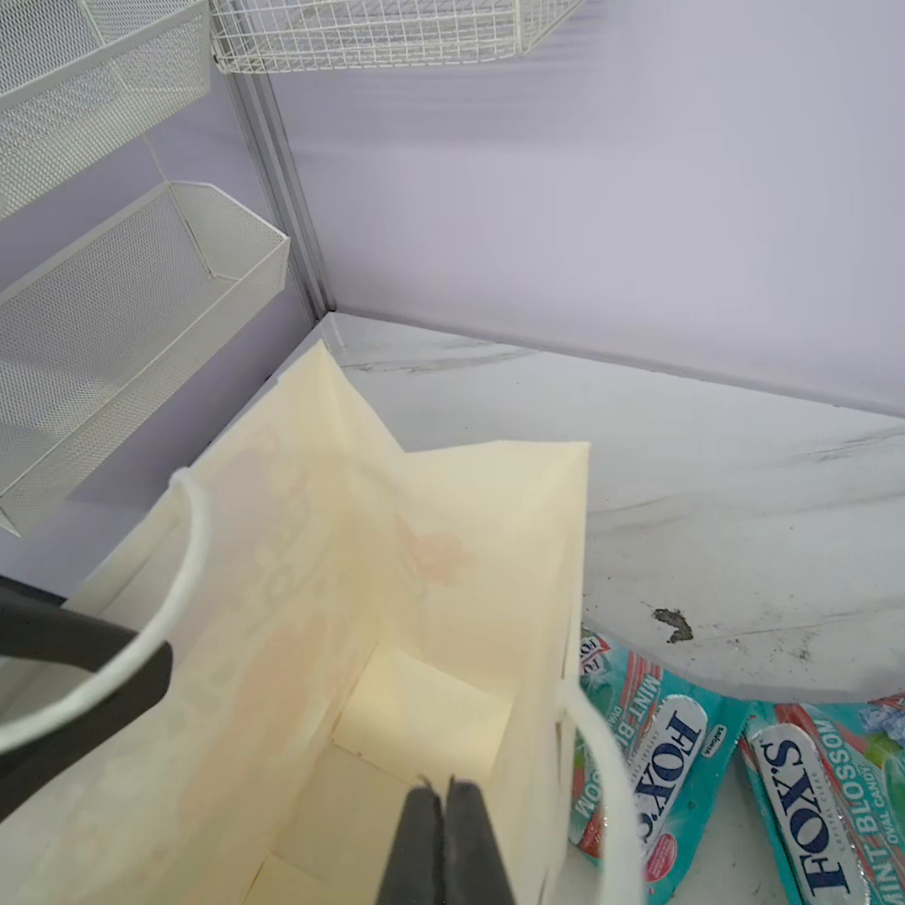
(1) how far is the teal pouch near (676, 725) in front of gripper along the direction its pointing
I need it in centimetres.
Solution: I'd say 19.8 centimetres.
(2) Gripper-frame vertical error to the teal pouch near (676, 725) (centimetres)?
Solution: It's 20.3 centimetres down in the gripper's frame.
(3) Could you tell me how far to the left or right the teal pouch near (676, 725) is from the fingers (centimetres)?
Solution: Looks like 15.5 centimetres right.
